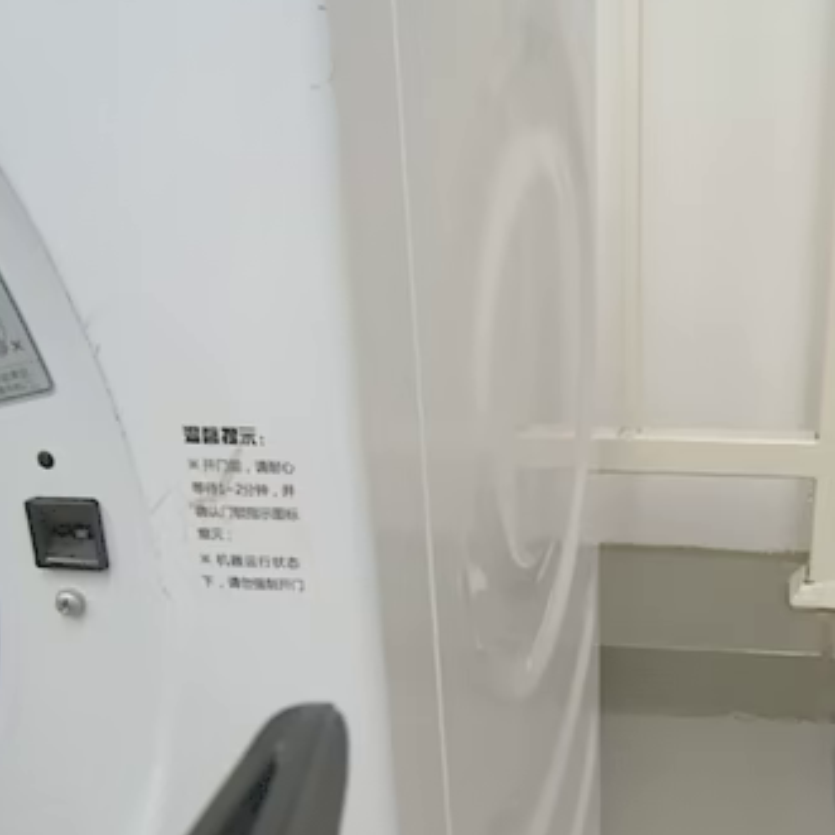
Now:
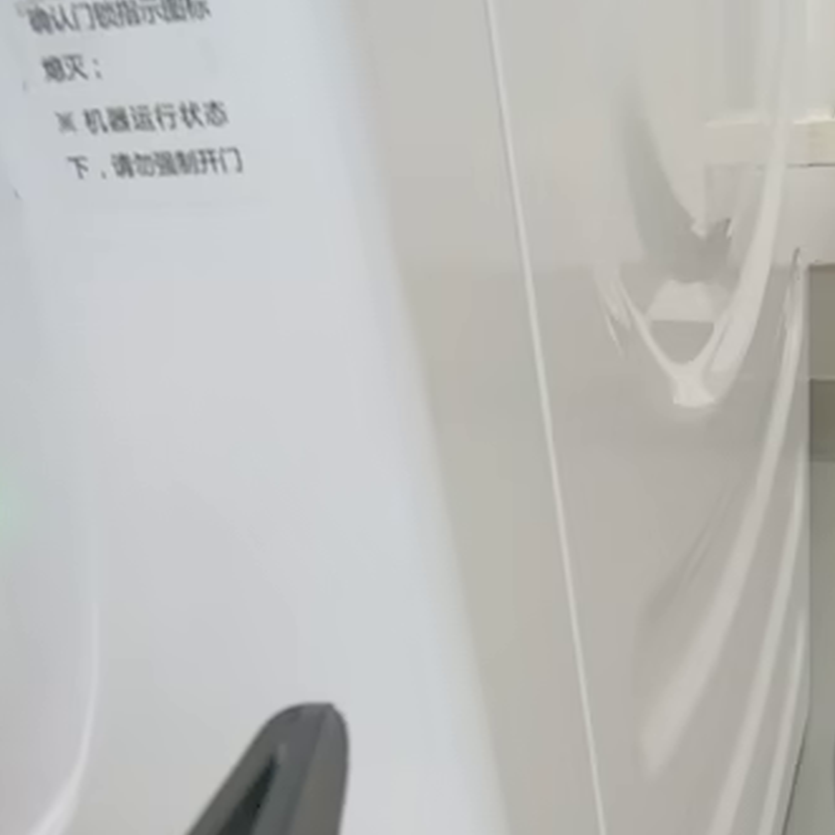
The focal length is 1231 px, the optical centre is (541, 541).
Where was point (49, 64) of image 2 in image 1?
[201, 531]
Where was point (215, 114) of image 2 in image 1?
[292, 563]
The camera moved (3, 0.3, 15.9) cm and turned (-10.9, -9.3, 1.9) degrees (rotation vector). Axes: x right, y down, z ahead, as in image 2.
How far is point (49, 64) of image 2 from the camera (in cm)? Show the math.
In image 1: (201, 531)
Lens distortion: small
Corrected for the turn = (201, 531) rotated by (10.9, 9.3, -1.9) degrees = (401, 305)
Parallax in x = 401 - 49 = 352 px
Pixels from centre = 401 - 541 = -140 px
Depth = (focal length * move right - pixels from centre * move ahead) / parallax = (1231 * 3 - (-140) * 15.9) / 352 = (3693 - (-2226)) / 352 = 5919 / 352 = 16.8 cm
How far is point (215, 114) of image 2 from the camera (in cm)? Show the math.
In image 1: (292, 563)
Lens distortion: small
Corrected for the turn = (292, 563) rotated by (10.9, 9.3, -1.9) degrees = (491, 333)
Parallax in x = 491 - 215 = 276 px
Pixels from centre = 491 - 541 = -50 px
Depth = (focal length * move right - pixels from centre * move ahead) / parallax = (1231 * 3 - (-50) * 15.9) / 276 = (3693 - (-795)) / 276 = 4488 / 276 = 16.3 cm
